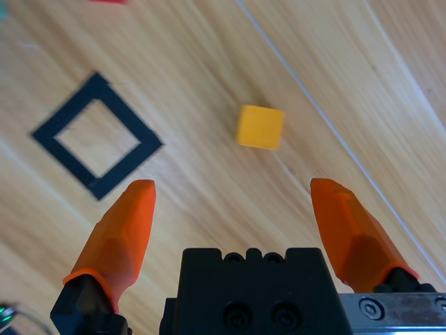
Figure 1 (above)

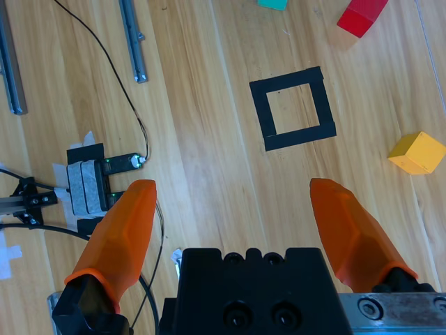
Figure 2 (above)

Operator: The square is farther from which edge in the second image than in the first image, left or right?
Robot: left
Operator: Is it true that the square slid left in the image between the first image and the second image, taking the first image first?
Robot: no
